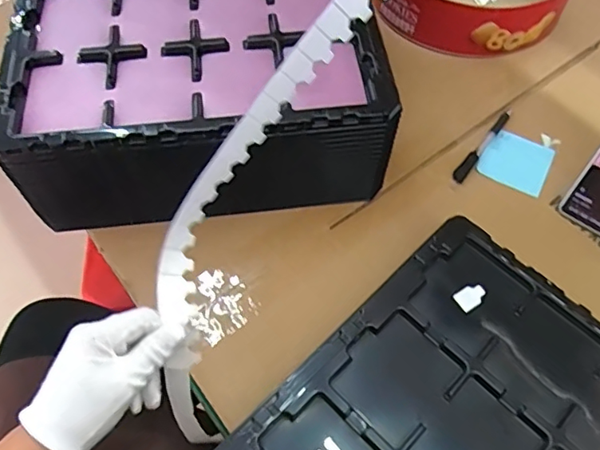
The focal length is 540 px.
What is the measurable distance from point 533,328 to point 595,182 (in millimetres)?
192

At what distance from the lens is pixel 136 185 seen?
1.749 feet

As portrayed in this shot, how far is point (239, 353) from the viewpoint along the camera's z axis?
1.724 ft

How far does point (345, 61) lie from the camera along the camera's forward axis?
1.775ft

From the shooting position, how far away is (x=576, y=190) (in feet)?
1.91

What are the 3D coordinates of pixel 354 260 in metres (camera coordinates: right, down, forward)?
(0.058, 0.038, 0.570)

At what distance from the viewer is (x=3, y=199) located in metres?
1.46

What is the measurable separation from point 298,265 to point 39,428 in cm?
28.5

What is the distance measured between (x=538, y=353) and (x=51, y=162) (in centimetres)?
47.0

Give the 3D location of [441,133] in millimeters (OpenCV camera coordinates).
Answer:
(173, -111, 653)

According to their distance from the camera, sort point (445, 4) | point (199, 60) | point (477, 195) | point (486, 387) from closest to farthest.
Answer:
point (486, 387) → point (199, 60) → point (477, 195) → point (445, 4)

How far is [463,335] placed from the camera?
1.596ft

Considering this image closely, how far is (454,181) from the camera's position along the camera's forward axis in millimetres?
623

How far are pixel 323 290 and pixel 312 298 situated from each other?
0.048 feet

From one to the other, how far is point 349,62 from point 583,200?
0.29 metres

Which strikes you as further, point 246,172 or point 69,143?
point 246,172

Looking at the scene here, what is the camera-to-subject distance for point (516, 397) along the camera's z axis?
0.46 metres

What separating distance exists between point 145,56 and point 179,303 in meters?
0.27

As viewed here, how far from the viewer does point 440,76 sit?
68.7cm

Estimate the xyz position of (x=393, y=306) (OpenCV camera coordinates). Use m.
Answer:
(0.087, 0.075, 0.494)

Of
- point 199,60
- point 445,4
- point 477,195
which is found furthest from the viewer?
point 445,4

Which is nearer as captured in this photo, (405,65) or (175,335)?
(175,335)

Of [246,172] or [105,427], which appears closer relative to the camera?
[105,427]
